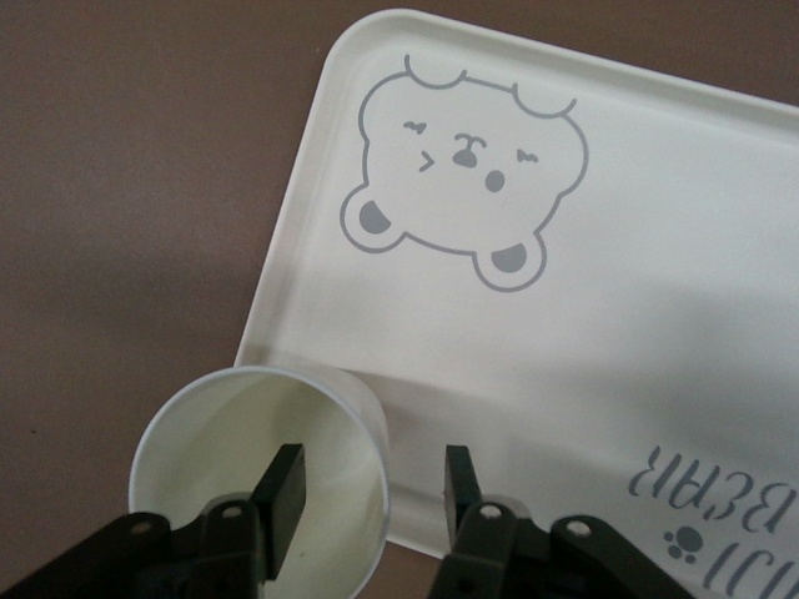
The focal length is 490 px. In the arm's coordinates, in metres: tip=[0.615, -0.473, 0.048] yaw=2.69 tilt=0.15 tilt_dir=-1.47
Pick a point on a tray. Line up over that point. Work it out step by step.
Tray: pixel (537, 237)
Going straight down, the gripper lands at: (379, 472)
Error right in the picture ≈ 0.067 m
Error up in the picture ≈ 0.091 m
Picture right, in the arm's axes = (cos(yaw), sin(yaw)) = (cos(2.69), sin(2.69)) = (-0.900, 0.436)
Picture up, in the arm's axes = (-sin(yaw), cos(yaw)) = (-0.436, -0.900)
Move = error right × picture right + error up × picture up = 0.067 × (-0.900, 0.436) + 0.091 × (-0.436, -0.900) = (-0.100, -0.053) m
Goal = tip + move = (0.615, -0.473) + (-0.100, -0.053) = (0.515, -0.526) m
Distance to move = √((-0.100)² + (-0.053)²) = 0.113 m
Lined up before the move (within 0.02 m)? 0.113 ≥ 0.02, so no
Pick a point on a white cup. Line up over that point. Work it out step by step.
White cup: pixel (209, 443)
Going straight down, the gripper lands at: (379, 472)
Error right in the picture ≈ -0.057 m
Error up in the picture ≈ 0.015 m
Picture right, in the arm's axes = (cos(yaw), sin(yaw)) = (cos(2.69), sin(2.69)) = (-0.900, 0.436)
Picture up, in the arm's axes = (-sin(yaw), cos(yaw)) = (-0.436, -0.900)
Move = error right × picture right + error up × picture up = -0.057 × (-0.900, 0.436) + 0.015 × (-0.436, -0.900) = (0.045, -0.038) m
Goal = tip + move = (0.615, -0.473) + (0.045, -0.038) = (0.660, -0.511) m
Distance to move = √(0.045² + (-0.038)²) = 0.059 m
Lined up before the move (within 0.02 m)? 0.059 ≥ 0.02, so no
